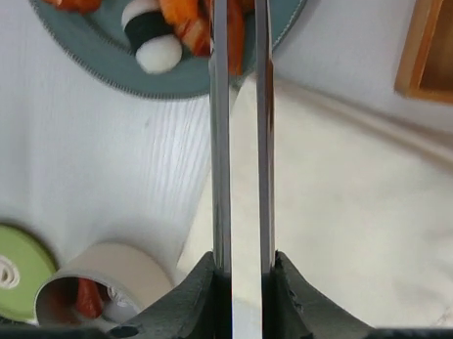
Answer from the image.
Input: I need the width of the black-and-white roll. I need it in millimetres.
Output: ~30 mm
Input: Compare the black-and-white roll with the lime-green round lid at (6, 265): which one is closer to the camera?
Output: the black-and-white roll
